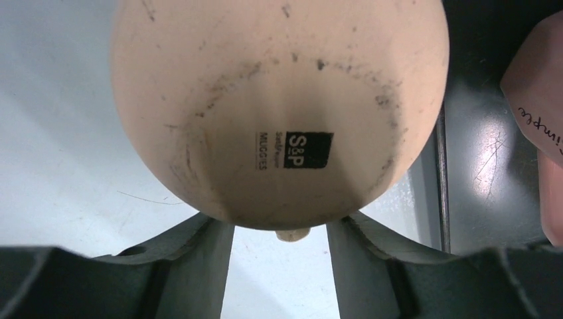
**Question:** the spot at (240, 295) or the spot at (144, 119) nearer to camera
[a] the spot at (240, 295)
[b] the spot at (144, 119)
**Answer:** [b]

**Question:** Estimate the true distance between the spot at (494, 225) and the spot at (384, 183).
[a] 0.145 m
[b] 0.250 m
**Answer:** [b]

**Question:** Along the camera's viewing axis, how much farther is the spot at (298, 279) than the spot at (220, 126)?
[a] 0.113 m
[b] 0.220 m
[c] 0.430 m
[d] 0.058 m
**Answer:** [b]

